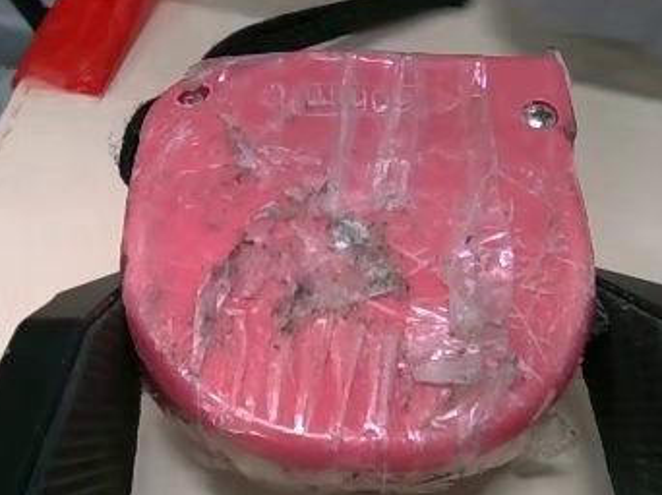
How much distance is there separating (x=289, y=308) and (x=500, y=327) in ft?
0.08

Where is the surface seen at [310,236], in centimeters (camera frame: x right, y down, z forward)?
(-0.3, -0.1, 8.9)

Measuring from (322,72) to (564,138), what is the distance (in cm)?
3.3

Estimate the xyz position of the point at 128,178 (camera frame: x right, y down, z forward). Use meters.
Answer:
(-0.029, -0.010, 0.104)

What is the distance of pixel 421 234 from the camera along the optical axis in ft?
0.29

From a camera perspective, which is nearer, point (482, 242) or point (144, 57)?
point (482, 242)

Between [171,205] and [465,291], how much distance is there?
37 mm

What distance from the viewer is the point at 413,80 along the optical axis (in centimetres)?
10.0

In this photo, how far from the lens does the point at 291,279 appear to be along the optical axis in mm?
87

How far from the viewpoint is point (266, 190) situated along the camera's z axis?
9.2 cm

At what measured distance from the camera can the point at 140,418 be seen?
0.10 metres

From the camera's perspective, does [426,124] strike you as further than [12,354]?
Yes

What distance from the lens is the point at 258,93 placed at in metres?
0.10

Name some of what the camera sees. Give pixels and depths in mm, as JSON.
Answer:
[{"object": "tape measure", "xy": [353, 246], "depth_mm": 88}]

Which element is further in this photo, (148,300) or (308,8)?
(308,8)

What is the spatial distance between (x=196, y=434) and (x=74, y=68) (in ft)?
0.23

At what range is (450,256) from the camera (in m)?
0.09

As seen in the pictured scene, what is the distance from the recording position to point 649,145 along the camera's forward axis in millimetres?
121
